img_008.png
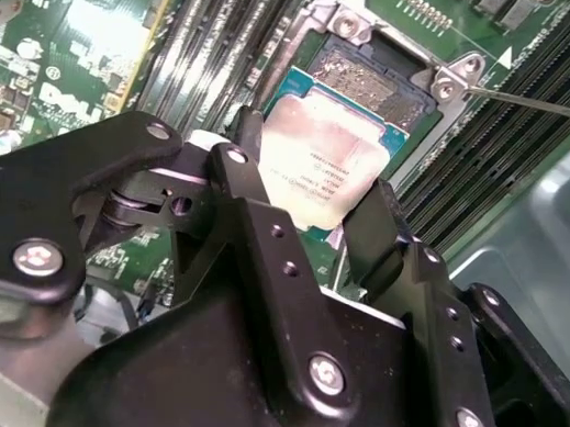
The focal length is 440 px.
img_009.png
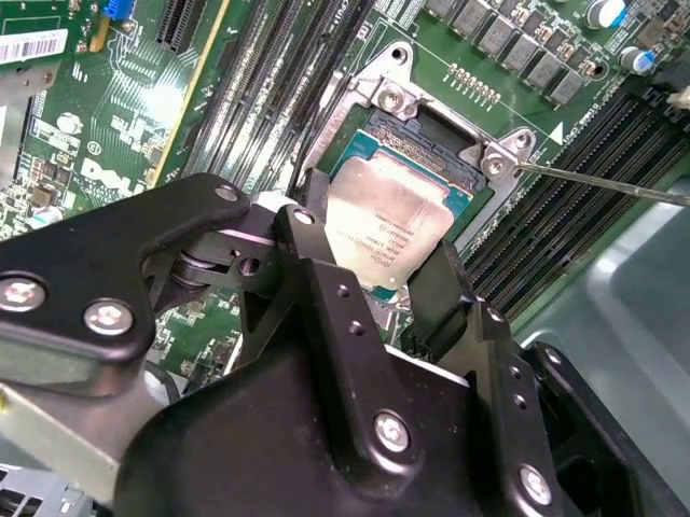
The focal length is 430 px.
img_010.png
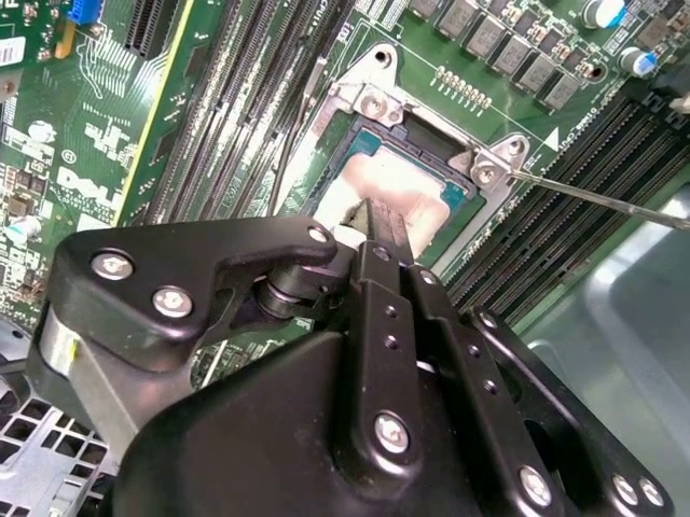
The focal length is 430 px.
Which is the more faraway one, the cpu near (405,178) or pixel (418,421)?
the cpu near (405,178)
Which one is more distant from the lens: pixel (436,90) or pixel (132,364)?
pixel (436,90)
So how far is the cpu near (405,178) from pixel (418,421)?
3.9 inches
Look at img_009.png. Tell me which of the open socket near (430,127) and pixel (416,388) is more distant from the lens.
the open socket near (430,127)
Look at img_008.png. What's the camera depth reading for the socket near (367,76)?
6.5 inches
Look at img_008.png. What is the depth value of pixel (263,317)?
2.8 inches
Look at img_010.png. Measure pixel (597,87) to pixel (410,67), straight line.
2.5 inches
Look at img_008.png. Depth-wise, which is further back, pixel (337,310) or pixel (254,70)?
pixel (254,70)
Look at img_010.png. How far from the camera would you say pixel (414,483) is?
2.6 inches
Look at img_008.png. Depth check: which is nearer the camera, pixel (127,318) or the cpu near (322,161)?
the cpu near (322,161)
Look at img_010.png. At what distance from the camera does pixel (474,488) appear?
2.8 inches
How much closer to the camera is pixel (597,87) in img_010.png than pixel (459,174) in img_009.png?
0.9 inches
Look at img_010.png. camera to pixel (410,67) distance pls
5.5 inches
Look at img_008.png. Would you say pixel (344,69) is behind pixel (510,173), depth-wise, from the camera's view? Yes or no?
no
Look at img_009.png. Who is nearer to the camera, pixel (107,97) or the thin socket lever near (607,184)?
the thin socket lever near (607,184)
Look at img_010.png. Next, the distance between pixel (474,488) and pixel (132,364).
2.4 inches
